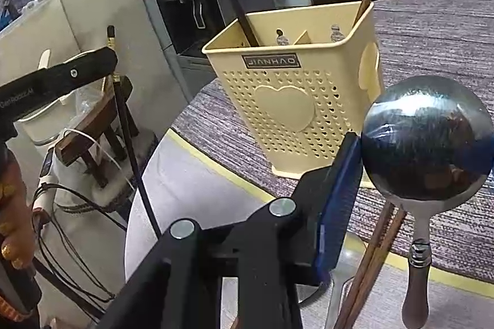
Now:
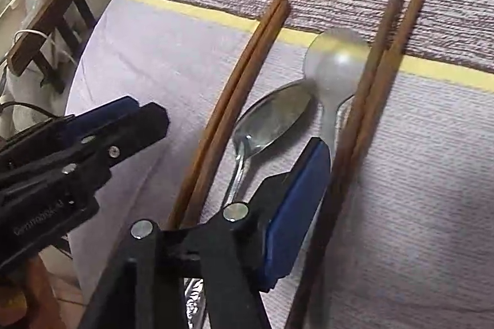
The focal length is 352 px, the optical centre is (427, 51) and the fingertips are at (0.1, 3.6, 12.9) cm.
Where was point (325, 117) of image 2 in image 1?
[335, 288]
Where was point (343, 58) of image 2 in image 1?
[348, 251]
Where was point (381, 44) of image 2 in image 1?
[375, 244]
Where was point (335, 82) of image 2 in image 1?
[342, 266]
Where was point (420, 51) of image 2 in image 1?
[400, 250]
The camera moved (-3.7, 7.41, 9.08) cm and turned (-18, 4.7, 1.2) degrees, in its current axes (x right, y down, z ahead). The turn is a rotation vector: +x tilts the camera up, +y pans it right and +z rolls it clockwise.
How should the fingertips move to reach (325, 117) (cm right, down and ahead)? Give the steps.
Same point in image 1: (335, 288)
Lens distortion: too large to triangulate
Estimated depth ≈ 15.4 cm
Right of the camera ≈ -4.7 cm
Down from the camera ≈ 3.0 cm
From the fingertips = (right, down, depth) − fingertips = (-4.7, 3.0, 15.4) − (0.1, 3.6, 12.9) = (-4.8, -0.6, 2.5) cm
Between the fingers? no
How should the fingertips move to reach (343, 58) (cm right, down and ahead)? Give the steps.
Same point in image 1: (348, 251)
Lens distortion: too large to triangulate
Estimated depth ≈ 17.6 cm
Right of the camera = (x − centre x) × depth / focal length = (343 − 427) × 17.6 / 352 = -4.2 cm
Down from the camera = (y − centre y) × depth / focal length = (58 − 51) × 17.6 / 352 = 0.4 cm
From the fingertips = (right, down, depth) − fingertips = (-4.2, 0.4, 17.6) − (0.1, 3.6, 12.9) = (-4.3, -3.2, 4.7) cm
Between the fingers? no
